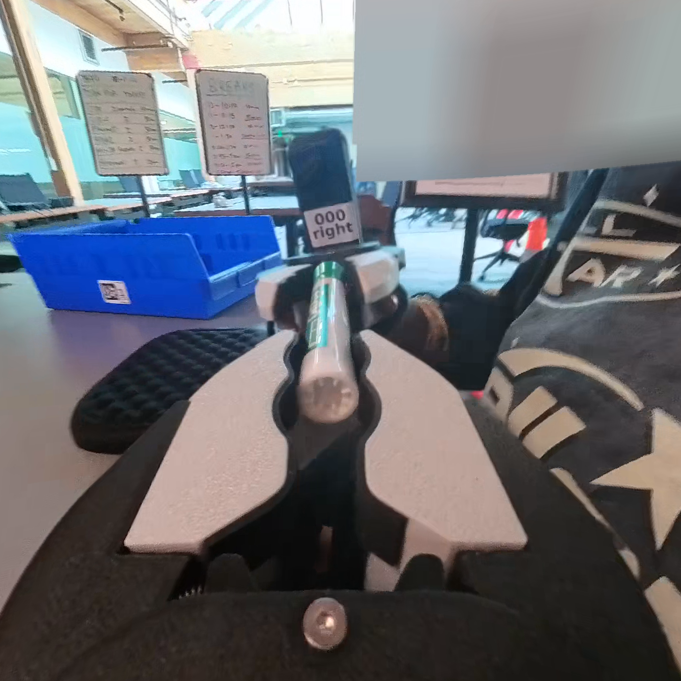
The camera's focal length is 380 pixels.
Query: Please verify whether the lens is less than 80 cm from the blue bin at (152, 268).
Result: yes
